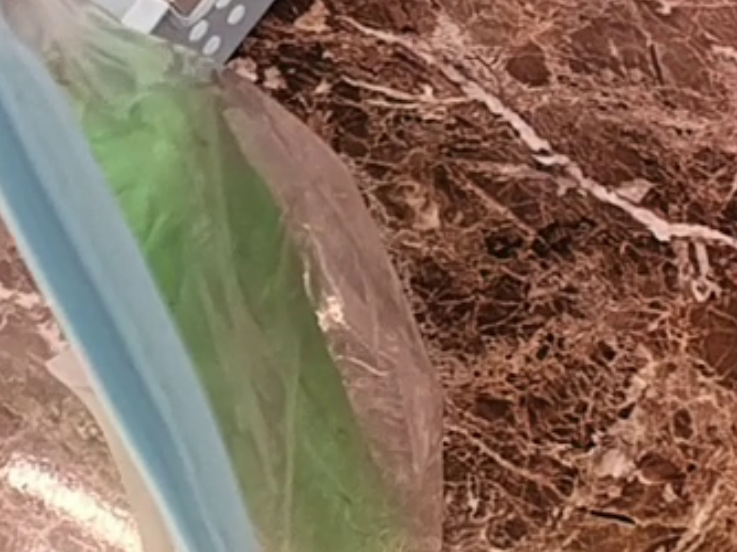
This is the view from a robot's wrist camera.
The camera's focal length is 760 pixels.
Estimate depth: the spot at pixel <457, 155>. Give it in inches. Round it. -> 11 in.
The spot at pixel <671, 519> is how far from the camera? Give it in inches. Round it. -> 10 in.
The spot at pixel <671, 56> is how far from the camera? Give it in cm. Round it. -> 26 cm.
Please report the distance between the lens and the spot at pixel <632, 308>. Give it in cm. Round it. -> 26 cm.
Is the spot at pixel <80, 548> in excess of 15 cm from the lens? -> Yep.
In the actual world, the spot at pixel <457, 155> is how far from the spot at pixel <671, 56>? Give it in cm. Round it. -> 9 cm.
